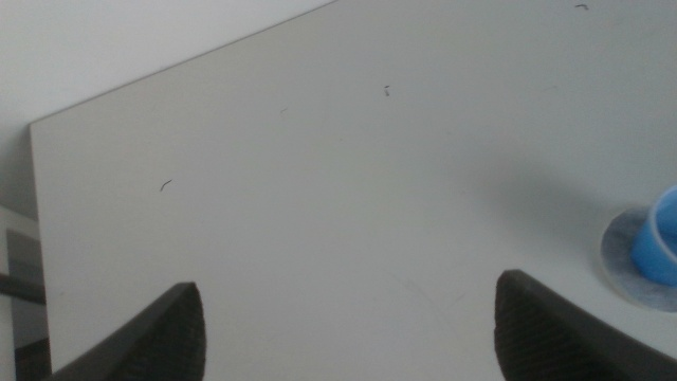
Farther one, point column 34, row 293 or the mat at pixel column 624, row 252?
Point column 34, row 293
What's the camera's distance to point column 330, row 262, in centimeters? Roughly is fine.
Around 44 centimeters
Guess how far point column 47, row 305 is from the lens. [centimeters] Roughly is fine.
Around 47 centimeters
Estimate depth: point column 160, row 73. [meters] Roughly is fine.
Around 0.57 meters
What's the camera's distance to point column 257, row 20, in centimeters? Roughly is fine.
Around 55 centimeters
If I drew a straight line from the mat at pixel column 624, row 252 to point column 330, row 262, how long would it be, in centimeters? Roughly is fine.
Around 24 centimeters
